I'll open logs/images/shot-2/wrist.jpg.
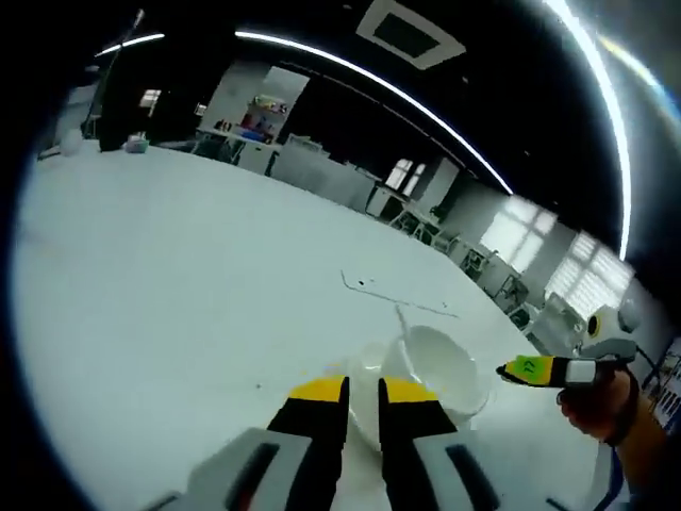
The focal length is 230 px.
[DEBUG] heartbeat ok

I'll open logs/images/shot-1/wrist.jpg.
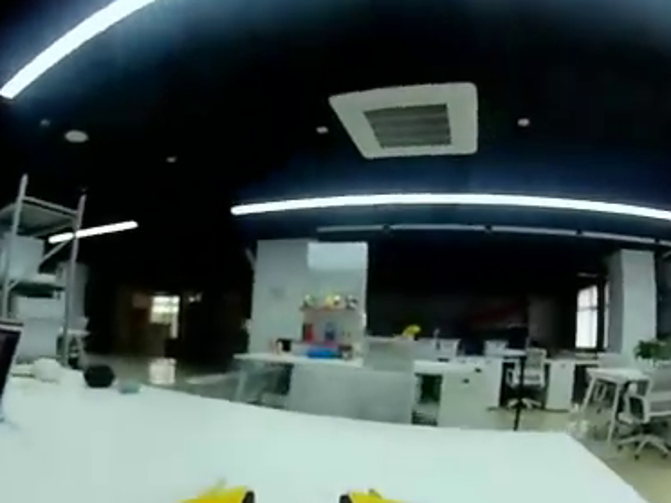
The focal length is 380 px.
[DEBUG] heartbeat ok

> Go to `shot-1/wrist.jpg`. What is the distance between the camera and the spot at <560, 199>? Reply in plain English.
By my estimate, the spot at <560, 199> is 11.8 feet from the camera.
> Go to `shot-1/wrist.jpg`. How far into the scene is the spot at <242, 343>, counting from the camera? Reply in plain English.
Relative to the camera, the spot at <242, 343> sits at a depth of 17.7 feet.
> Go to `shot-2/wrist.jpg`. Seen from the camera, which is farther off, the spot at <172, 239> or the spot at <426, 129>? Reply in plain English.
Of the spot at <172, 239> and the spot at <426, 129>, the one with the larger depth is the spot at <426, 129>.
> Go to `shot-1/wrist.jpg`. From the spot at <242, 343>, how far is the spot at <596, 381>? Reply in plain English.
In the real scene, the spot at <242, 343> and the spot at <596, 381> are separated by 16.0 feet, point to point.
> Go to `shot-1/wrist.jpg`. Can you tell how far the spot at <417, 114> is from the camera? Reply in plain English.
In camera coordinates, the spot at <417, 114> has a depth of 8.1 feet.
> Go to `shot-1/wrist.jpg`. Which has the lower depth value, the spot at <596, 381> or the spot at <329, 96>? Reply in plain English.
Of the spot at <596, 381> and the spot at <329, 96>, the shallower in depth is the spot at <329, 96>.
